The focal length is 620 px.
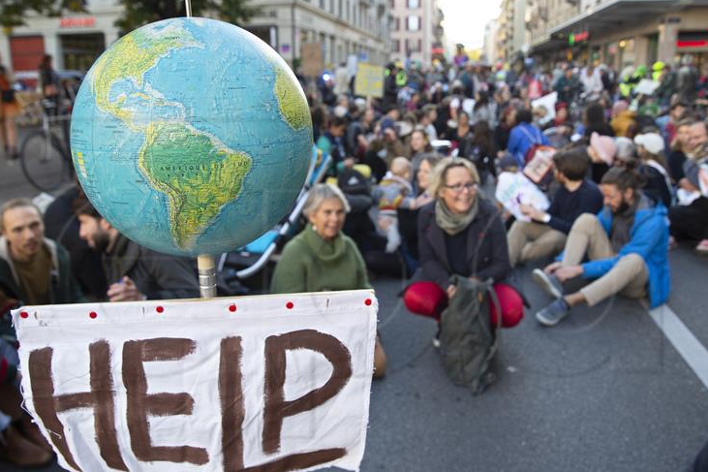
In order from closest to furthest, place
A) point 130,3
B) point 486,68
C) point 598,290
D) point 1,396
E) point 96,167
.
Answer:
point 96,167, point 1,396, point 598,290, point 130,3, point 486,68

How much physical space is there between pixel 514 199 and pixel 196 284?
3.57 m

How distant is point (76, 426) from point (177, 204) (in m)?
0.65

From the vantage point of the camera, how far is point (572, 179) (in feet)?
19.2

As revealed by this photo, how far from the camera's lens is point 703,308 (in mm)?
5084

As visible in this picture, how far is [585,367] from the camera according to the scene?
13.5 feet

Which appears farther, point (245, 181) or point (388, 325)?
point (388, 325)

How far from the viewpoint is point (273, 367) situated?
152 cm

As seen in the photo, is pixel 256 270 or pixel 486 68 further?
pixel 486 68

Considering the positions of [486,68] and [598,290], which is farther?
[486,68]

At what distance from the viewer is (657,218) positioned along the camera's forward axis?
198 inches

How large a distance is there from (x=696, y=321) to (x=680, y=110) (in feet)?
20.6

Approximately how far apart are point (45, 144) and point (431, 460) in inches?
384

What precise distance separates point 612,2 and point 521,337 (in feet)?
86.2

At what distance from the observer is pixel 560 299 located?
494 cm

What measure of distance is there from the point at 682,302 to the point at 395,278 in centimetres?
256

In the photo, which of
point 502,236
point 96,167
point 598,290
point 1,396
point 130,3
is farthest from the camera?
point 130,3

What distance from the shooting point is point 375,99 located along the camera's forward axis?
1715cm

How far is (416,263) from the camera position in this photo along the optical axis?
20.1ft

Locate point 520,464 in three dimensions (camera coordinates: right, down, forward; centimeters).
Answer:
(83, 114, 307)

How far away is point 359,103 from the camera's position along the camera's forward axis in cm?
1508

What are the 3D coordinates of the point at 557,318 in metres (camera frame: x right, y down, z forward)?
(1.60, 0.65, 4.83)

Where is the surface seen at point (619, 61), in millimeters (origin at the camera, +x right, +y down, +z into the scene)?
(14386, -9452, 33456)
